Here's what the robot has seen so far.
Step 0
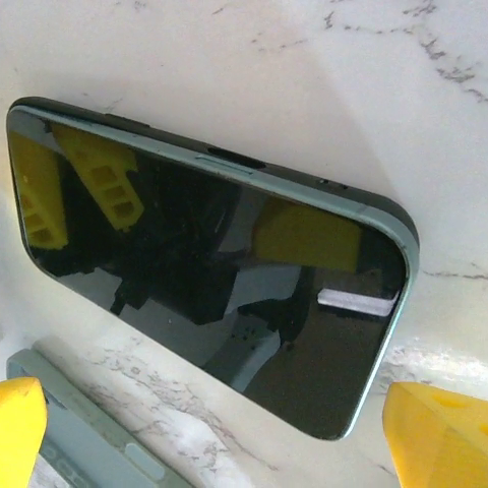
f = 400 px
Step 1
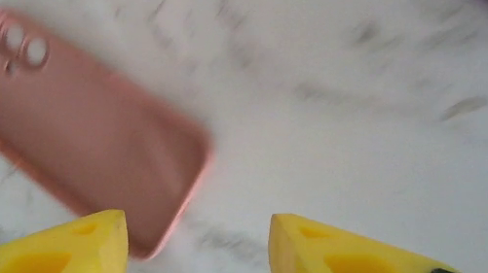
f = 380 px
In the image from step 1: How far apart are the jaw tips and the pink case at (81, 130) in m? 0.126m.
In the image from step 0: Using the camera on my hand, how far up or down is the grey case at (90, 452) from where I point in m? Down 0.125m.
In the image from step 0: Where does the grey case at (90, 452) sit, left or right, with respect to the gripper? Left.
